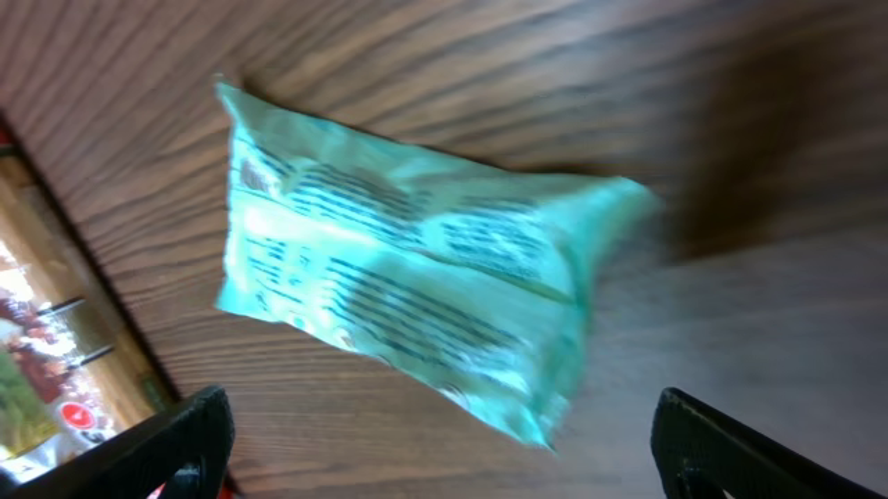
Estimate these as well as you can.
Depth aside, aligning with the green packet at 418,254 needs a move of 0.006 m to the left and 0.020 m up.
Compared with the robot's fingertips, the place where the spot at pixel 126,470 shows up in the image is lower.
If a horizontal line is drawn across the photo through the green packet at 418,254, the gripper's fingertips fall below it.
